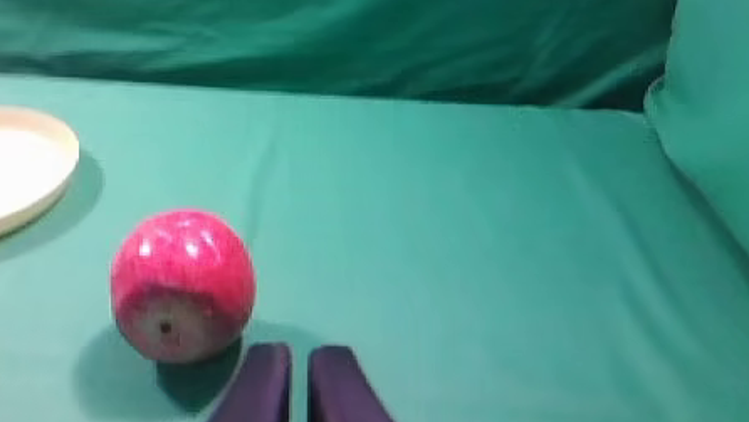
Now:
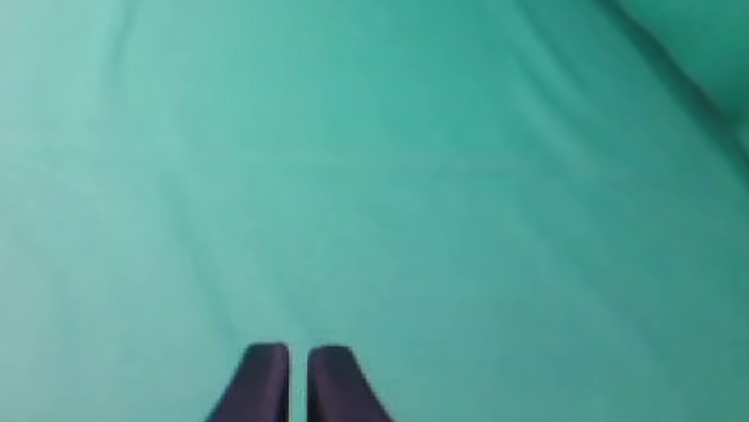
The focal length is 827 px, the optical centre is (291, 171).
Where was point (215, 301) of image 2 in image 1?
out of view
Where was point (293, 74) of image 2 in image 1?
[403, 295]
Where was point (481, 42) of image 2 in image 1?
[583, 258]
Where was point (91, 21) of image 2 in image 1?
hidden
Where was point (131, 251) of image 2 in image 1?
out of view
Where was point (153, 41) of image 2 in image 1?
[275, 255]
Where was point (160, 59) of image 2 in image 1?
[281, 276]
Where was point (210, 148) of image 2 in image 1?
hidden
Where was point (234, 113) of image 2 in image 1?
[350, 339]
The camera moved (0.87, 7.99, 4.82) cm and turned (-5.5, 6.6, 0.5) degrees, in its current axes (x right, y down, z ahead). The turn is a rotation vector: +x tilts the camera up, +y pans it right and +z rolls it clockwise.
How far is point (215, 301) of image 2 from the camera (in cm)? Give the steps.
Match in image 1: out of view, so can't triangulate
Depth by eye ≈ 32.2 cm
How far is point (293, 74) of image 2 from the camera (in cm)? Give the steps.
Match in image 1: (403, 295)
Lens distortion: small
Without the rotation = (403, 295) rotated by (5.5, -6.6, -0.5) degrees = (307, 213)
Disparity in y = 213 - 74 = 139 px
Pixels from centre = 213 - 171 = 42 px
Depth = (focal length × move down - pixels from centre × move ahead) / disparity = (827 × 7.99 - 42 × 4.82) / 139 = (6607.73 - 202.44) / 139 = 6405.29 / 139 = 46.1 cm
